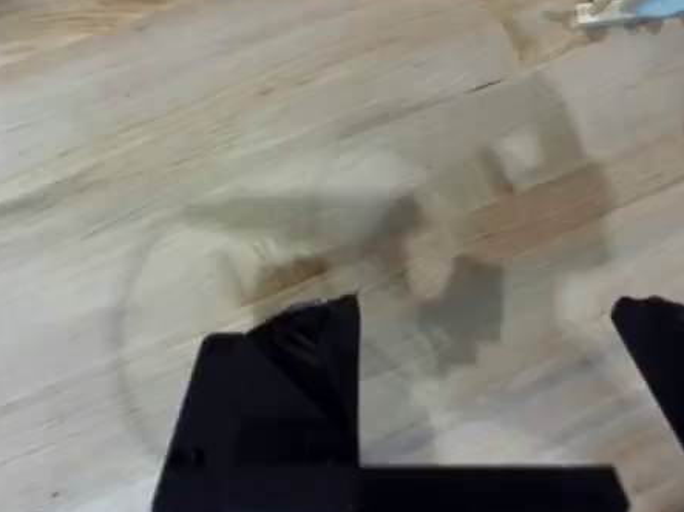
1. What's the depth to point (x=453, y=414)?
0.448 metres from the camera.
2. What depth would a depth sensor at the camera report for point (x=206, y=165)?
The camera is 0.434 metres from point (x=206, y=165).
3. Please tell me the depth of point (x=44, y=352) as seen from the camera.
Looks like 0.421 metres.
